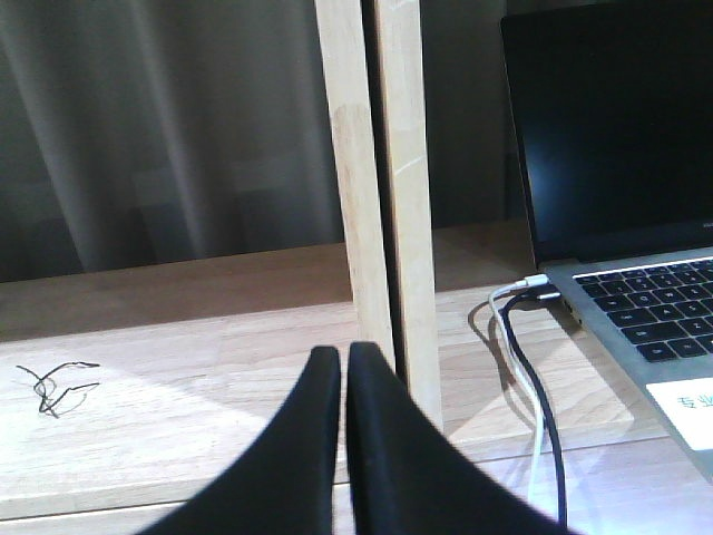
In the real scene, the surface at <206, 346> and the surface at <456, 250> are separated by 25.3 cm, point to point.
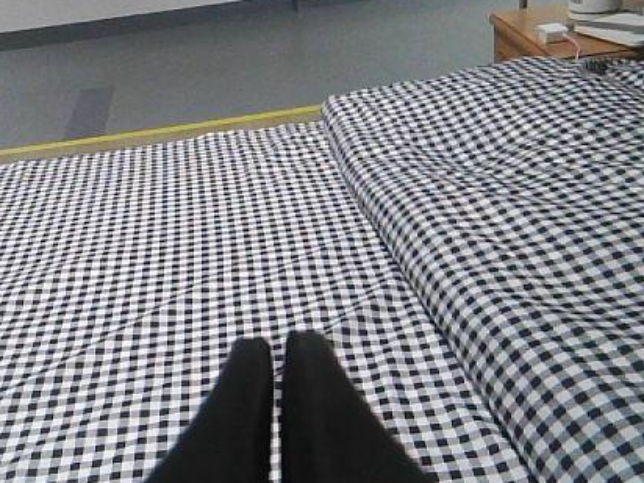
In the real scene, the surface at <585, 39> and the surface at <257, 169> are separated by 92.4 cm, point to point.
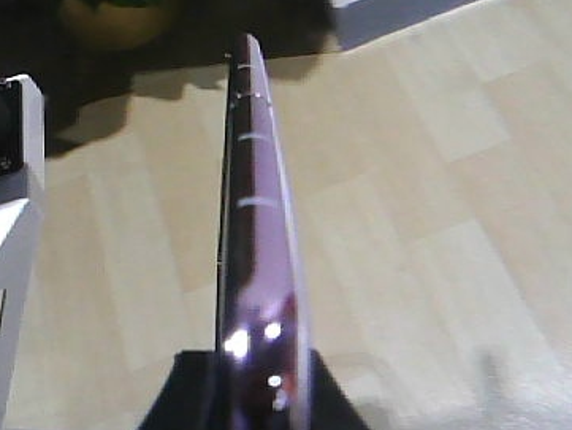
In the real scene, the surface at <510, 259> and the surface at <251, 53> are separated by 112.6 cm, point to point.
